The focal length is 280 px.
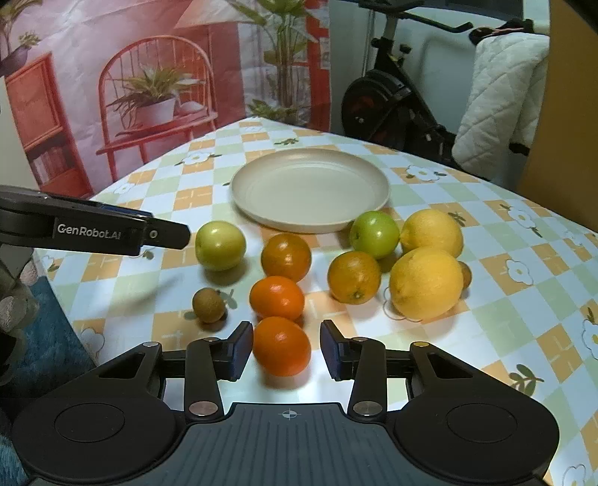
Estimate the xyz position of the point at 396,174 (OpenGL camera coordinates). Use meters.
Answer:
(0.169, 0.135, -0.395)

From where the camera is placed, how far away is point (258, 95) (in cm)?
93.2

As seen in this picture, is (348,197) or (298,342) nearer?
(298,342)

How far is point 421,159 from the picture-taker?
17.53 inches

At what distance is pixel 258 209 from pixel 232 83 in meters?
0.812

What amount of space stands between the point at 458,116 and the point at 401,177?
1.078m

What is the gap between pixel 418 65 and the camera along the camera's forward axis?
1055mm

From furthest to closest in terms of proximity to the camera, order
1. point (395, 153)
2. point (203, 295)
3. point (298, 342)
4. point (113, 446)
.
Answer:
point (395, 153) > point (203, 295) > point (298, 342) > point (113, 446)

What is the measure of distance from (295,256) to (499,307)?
203 mm

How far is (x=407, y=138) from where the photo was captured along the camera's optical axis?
1105 millimetres

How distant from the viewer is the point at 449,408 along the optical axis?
4.9cm

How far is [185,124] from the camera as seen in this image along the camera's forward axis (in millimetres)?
883

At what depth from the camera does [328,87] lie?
1.016 m

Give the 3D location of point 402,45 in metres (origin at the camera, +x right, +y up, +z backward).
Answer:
(0.482, 0.903, -0.829)

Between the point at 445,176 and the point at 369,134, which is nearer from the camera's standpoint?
the point at 445,176

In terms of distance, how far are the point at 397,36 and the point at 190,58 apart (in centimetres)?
108.6

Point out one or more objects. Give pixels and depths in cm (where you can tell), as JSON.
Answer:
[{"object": "plate", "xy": [310, 187], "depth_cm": 35.7}, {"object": "desk", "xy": [523, 337]}]

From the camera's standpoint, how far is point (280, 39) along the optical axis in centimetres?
80.4
